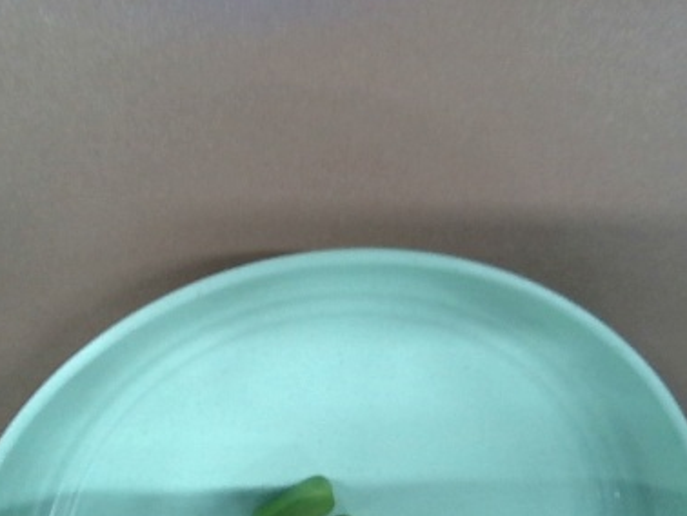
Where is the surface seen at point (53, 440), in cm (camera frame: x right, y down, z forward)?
(-6.8, 4.3, 16.2)

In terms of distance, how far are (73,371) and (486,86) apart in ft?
0.392

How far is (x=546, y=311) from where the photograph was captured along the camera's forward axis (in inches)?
6.50

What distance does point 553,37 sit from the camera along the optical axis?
0.590 feet

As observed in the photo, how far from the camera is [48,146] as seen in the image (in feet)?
0.558

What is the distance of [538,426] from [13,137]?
0.153m

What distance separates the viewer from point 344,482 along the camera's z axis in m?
0.188

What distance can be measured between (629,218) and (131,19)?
13.6 cm

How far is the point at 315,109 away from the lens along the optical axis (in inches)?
6.92

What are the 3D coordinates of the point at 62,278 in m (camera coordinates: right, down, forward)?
(-0.070, 0.005, 0.175)

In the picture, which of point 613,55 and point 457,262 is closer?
point 457,262

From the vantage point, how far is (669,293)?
195mm

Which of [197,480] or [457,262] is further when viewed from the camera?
[197,480]

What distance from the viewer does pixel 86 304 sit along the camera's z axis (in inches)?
6.96

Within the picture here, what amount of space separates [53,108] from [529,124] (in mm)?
117

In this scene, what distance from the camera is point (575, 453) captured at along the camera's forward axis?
0.192 m

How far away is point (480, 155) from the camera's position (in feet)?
0.599

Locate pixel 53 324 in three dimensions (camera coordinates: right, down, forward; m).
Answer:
(-0.073, 0.017, 0.177)

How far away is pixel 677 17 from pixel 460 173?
67 mm

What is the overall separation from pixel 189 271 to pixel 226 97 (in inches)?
1.72
